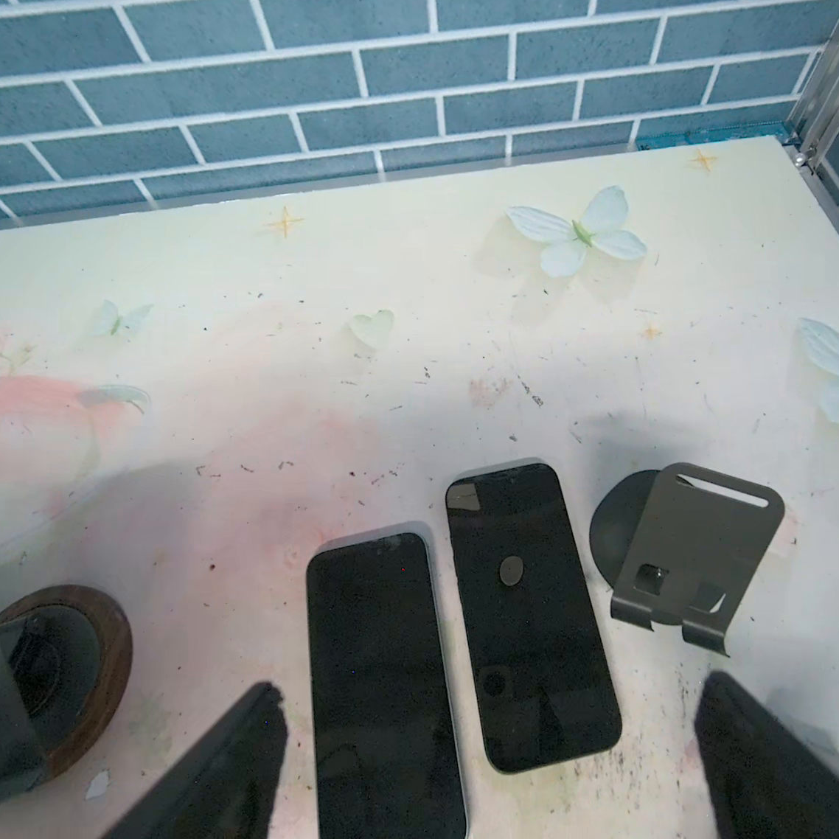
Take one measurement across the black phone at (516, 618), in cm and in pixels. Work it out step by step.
Real size: about 7.1 cm
Edges: (466, 631), (590, 600)
Apparent size = sqrt((590 - 466)^2 + (631 - 600)^2) = 128 px
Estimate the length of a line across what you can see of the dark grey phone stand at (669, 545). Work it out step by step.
Real size: about 9.4 cm
Edges: (591, 520), (754, 573)
Apparent size = sqrt((754 - 591)^2 + (573 - 520)^2) = 171 px
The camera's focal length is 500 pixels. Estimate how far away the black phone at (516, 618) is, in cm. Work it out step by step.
Distance = focal length * real size / apparent size = 500 * 7.1 / 128 = 27.7 cm
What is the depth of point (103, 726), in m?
0.261
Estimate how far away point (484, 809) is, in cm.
24.7
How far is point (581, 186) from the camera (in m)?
0.449
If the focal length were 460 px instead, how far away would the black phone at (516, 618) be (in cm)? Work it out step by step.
Distance = focal length * real size / apparent size = 460 * 7.1 / 128 = 25.5 cm
